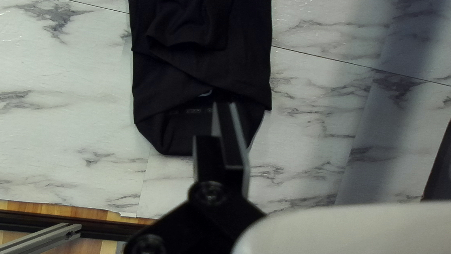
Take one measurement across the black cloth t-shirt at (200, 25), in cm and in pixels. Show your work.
Physical size: about 18.6 cm
Opposite edges: (130, 25), (271, 25)
Apparent size = 271 - 130 = 141 px
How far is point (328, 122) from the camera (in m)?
0.620
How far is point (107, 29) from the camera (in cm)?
53.0
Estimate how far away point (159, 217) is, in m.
0.605
